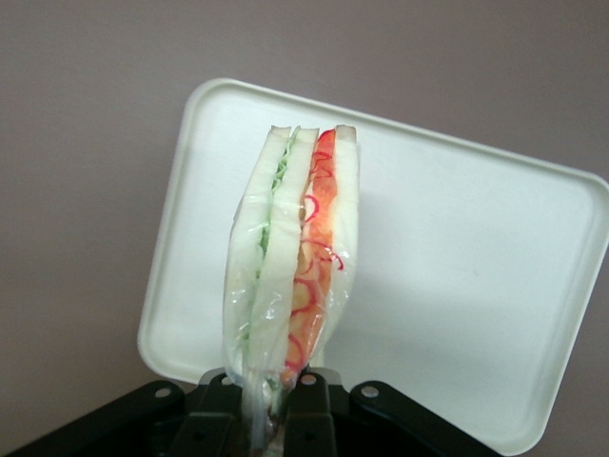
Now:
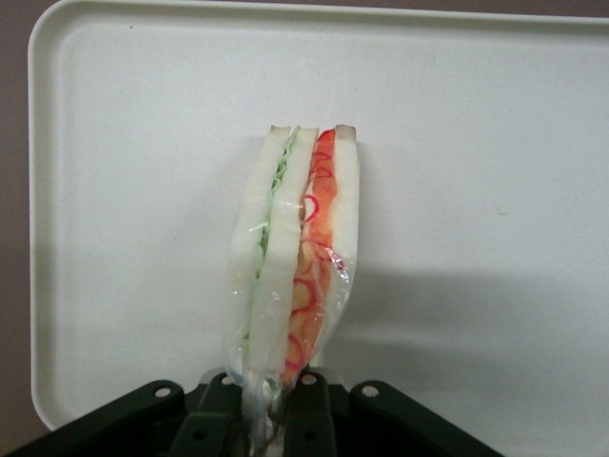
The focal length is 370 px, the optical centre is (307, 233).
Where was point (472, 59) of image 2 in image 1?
[479, 171]
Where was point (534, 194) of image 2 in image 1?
[501, 266]
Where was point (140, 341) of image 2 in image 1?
[219, 314]
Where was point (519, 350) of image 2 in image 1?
[471, 365]
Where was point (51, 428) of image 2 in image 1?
[148, 362]
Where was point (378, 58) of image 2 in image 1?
[419, 158]
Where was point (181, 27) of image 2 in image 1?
[293, 109]
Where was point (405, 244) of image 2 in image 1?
[412, 282]
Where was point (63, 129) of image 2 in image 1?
[196, 160]
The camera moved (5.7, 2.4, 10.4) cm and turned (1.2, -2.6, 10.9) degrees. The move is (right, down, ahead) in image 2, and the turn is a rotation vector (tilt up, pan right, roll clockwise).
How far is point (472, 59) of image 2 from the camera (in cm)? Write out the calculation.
Same point in image 1: (479, 171)
Lens distortion: small
Corrected for the turn = (479, 171) rotated by (-1.2, 2.6, -10.9) degrees = (484, 144)
Parallax in y = 144 - 59 = 85 px
Pixels from centre = 144 - 233 = -89 px
Depth = (focal length × move down - pixels from centre × move ahead) / parallax = (370 × 2.4 - (-89) × 10.4) / 85 = (888 - (-925.6)) / 85 = 1813.6 / 85 = 21.3 cm
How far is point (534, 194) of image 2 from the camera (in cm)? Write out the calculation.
Same point in image 1: (501, 266)
Lens distortion: small
Corrected for the turn = (501, 266) rotated by (-1.2, 2.6, -10.9) degrees = (527, 235)
Parallax in y = 235 - 194 = 41 px
Pixels from centre = 235 - 233 = 2 px
Depth = (focal length × move down - pixels from centre × move ahead) / parallax = (370 × 2.4 - 2 × 10.4) / 41 = (888 - 20.8) / 41 = 867.2 / 41 = 21.2 cm
